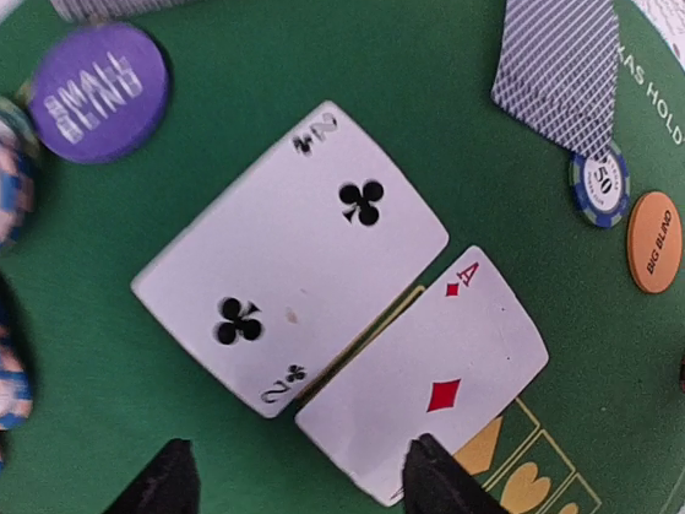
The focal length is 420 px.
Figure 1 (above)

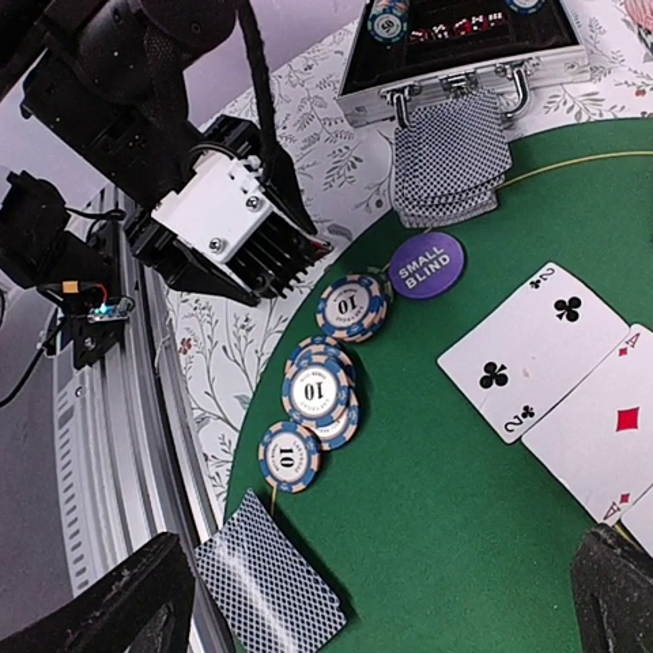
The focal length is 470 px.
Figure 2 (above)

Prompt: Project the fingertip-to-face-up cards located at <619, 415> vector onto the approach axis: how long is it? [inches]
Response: about 3.6 in

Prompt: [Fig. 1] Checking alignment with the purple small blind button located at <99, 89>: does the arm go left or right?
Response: left

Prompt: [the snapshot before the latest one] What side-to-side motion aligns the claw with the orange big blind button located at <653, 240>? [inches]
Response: right: 6.6 in

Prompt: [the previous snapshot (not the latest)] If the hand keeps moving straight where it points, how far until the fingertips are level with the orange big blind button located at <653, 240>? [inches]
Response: about 2.8 in

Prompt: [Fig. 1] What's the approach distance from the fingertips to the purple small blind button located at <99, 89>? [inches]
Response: about 2.4 in

